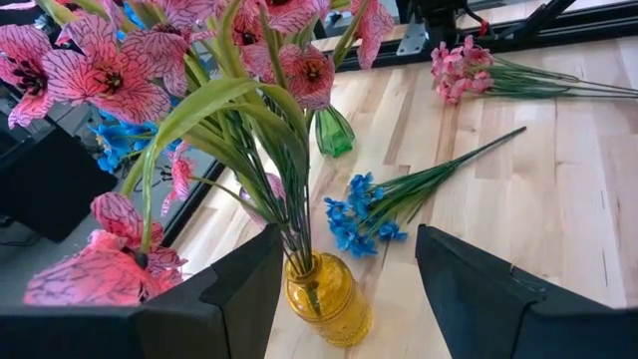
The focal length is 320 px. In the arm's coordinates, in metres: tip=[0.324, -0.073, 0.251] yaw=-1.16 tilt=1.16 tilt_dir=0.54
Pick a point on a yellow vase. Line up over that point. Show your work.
Yellow vase: pixel (324, 294)
Where the gripper would land: below the image
Error right in the image: about -0.059 m
Error up in the image: about 0.069 m
Image right, in the arm's axes = (cos(yaw), sin(yaw)) = (cos(-1.16), sin(-1.16)) = (0.399, -0.917)
Image up, in the arm's axes = (-sin(yaw), cos(yaw)) = (0.917, 0.399)
Move = error right * image right + error up * image up = -0.059 * (0.399, -0.917) + 0.069 * (0.917, 0.399) = (0.040, 0.082) m
New position = tip + move = (0.324, -0.073) + (0.040, 0.082) = (0.364, 0.009) m
Length of the move = sqrt(0.040^2 + 0.082^2) = 0.091 m
Lined up before moving (within 0.02 m)? 0.091 >= 0.02, so no
